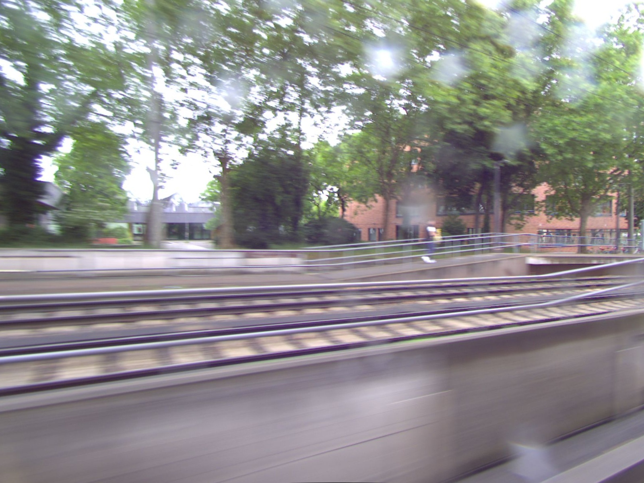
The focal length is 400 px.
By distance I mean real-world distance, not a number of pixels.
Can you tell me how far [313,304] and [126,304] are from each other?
13.0 ft

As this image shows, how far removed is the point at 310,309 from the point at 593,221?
5441cm

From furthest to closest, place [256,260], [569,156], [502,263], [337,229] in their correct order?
[337,229]
[569,156]
[502,263]
[256,260]

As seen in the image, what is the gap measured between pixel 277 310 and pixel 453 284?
7.23m

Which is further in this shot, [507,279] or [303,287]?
[507,279]

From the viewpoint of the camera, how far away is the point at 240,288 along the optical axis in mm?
10357

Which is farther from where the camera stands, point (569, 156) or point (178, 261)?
point (569, 156)

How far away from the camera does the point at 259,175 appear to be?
24943 mm

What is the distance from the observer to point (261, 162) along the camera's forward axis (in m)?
25.9

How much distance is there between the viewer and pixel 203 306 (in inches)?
315

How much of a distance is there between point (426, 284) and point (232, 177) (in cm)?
1722

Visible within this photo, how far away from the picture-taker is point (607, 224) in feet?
168

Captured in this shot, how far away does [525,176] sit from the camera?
25.7 metres

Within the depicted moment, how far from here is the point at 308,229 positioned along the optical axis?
25.9 meters

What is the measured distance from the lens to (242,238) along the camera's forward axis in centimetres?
2346

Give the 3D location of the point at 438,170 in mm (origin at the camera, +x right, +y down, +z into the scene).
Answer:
(7248, -4197, 24260)

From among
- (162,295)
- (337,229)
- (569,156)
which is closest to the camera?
(162,295)

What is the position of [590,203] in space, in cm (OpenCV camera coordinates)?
(2263, -306, 3236)

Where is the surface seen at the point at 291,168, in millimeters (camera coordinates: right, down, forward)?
(-2047, -4700, 26775)

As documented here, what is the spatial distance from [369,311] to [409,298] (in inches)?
114

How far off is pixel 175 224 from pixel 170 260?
51219 mm

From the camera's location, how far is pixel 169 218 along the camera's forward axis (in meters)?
57.1

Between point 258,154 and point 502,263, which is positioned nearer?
point 502,263
